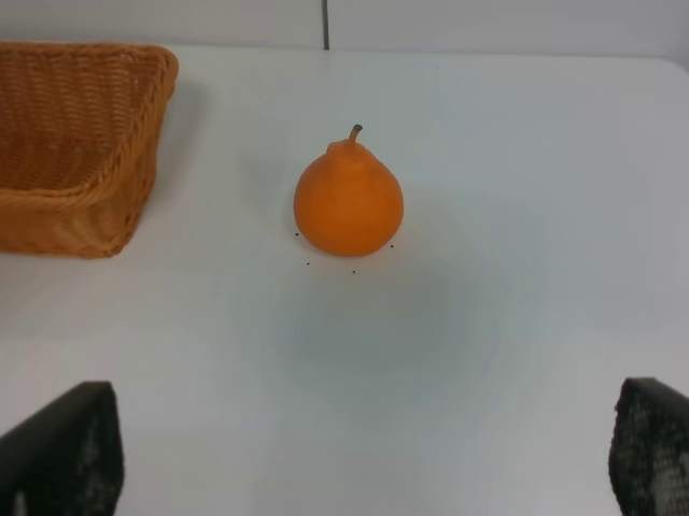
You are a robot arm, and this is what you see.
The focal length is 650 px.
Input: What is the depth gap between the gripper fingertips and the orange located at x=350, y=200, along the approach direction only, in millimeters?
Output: Approximately 345 millimeters.
